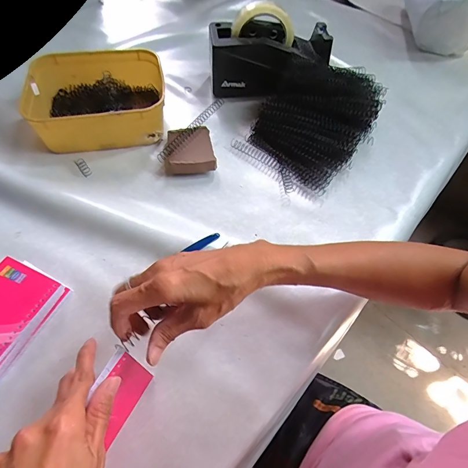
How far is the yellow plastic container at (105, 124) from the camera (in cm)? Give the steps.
Opposite edges: (19, 103), (164, 102)
Real size: about 22.6 cm
Size in the image = sqrt((164 - 19)^2 + (103 - 102)^2) = 145 px
Focal length: about 330 px
Distance from the camera = focal length * real size / size in the image = 330 * 22.6 / 145 = 51.4 cm
